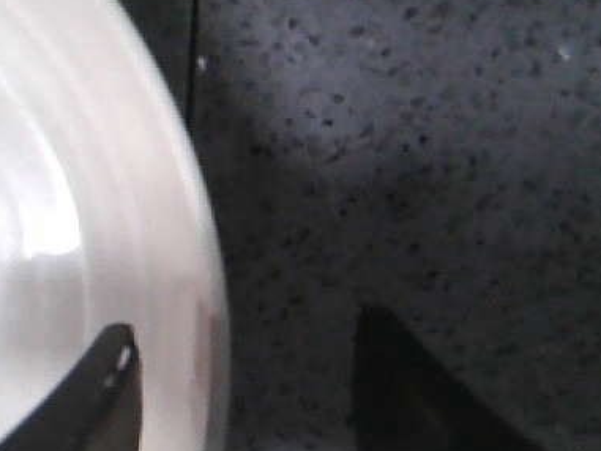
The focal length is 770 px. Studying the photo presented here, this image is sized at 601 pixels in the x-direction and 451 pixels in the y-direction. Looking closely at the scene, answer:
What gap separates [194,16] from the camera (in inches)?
5.65

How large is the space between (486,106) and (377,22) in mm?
25

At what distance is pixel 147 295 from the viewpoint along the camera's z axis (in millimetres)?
143

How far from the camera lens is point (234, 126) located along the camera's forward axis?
0.147 metres

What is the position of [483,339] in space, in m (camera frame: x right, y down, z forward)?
(0.034, 0.021, 0.153)

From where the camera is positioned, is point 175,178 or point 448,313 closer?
point 175,178

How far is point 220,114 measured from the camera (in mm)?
147

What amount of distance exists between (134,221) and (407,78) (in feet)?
0.187

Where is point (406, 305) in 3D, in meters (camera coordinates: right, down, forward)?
(0.020, 0.015, 0.152)

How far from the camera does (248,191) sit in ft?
0.490

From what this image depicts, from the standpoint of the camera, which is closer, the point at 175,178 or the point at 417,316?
the point at 175,178

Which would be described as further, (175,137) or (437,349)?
(437,349)

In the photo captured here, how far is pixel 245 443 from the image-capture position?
0.158m

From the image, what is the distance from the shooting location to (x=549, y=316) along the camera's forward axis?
15.2 cm

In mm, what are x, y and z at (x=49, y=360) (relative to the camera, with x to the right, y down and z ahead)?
(-49, 26, 152)

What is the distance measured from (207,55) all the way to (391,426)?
79 millimetres

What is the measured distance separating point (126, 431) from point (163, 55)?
0.242 feet

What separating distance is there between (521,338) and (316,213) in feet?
0.147

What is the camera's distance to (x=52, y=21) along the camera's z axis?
131mm

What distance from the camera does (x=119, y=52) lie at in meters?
0.120

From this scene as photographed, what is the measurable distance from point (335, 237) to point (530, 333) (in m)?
0.041
